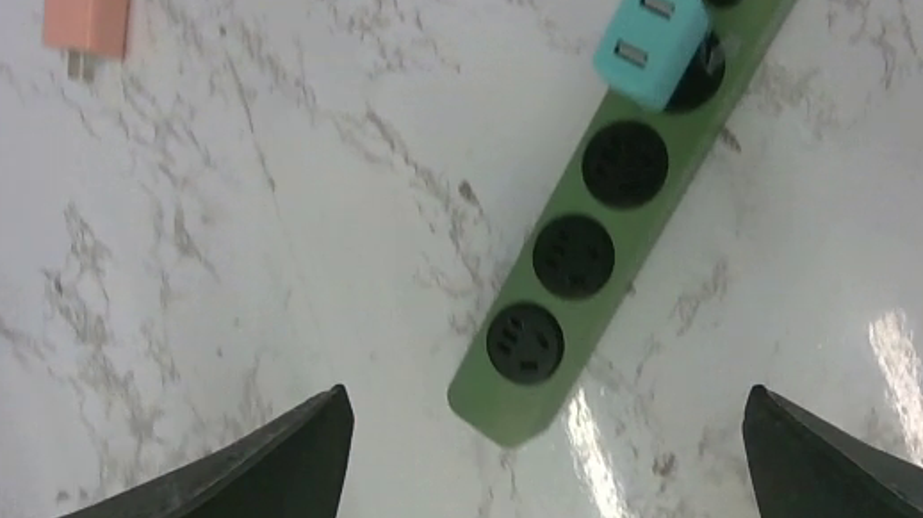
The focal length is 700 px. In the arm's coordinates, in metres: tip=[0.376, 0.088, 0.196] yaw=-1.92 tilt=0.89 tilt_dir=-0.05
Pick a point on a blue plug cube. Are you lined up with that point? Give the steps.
Blue plug cube: pixel (658, 27)
Spot straight below the gripper: (685, 341)
Offset right in the image: about 0.005 m, after correcting for the viewing angle (in raw pixels, the point is left of the landing spot)
Offset up in the image: about 0.115 m
Image right, in the arm's axes = (cos(yaw), sin(yaw)) = (cos(-1.92), sin(-1.92)) = (-0.342, -0.940)
Image up, in the arm's axes = (-sin(yaw), cos(yaw)) = (0.940, -0.342)
Move = offset right * image right + offset up * image up = 0.005 * (-0.342, -0.940) + 0.115 * (0.940, -0.342) = (0.106, -0.044) m
Goal = tip + move = (0.376, 0.088) + (0.106, -0.044) = (0.482, 0.044) m
Length of the move = sqrt(0.106^2 + (-0.044)^2) = 0.115 m
Lined up (within 0.02 m)? 0.115 >= 0.02, so no
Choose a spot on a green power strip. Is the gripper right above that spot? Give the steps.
Green power strip: pixel (631, 169)
Spot straight below the gripper: (685, 341)
Offset right in the image: about -0.017 m
Offset up in the image: about 0.075 m
Image right, in the arm's axes = (cos(yaw), sin(yaw)) = (cos(-1.92), sin(-1.92)) = (-0.342, -0.940)
Image up, in the arm's axes = (-sin(yaw), cos(yaw)) = (0.940, -0.342)
Move = offset right * image right + offset up * image up = -0.017 * (-0.342, -0.940) + 0.075 * (0.940, -0.342) = (0.076, -0.010) m
Goal = tip + move = (0.376, 0.088) + (0.076, -0.010) = (0.452, 0.078) m
Length of the move = sqrt(0.076^2 + (-0.010)^2) = 0.077 m
Lined up (within 0.02 m)? 0.077 >= 0.02, so no
